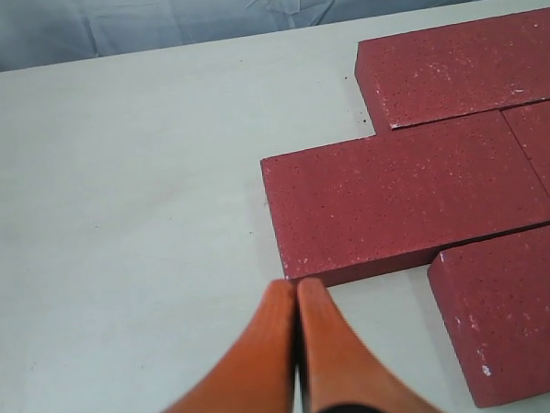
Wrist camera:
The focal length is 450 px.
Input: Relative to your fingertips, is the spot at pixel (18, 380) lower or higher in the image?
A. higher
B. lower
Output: B. lower
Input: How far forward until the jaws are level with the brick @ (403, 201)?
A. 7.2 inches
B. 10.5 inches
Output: B. 10.5 inches
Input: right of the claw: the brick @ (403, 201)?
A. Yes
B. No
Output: A. Yes
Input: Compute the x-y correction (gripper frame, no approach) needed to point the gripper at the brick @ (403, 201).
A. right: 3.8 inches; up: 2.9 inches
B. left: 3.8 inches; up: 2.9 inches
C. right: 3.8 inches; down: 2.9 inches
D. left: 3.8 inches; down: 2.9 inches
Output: C. right: 3.8 inches; down: 2.9 inches
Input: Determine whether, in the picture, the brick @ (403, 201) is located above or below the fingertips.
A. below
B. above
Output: B. above
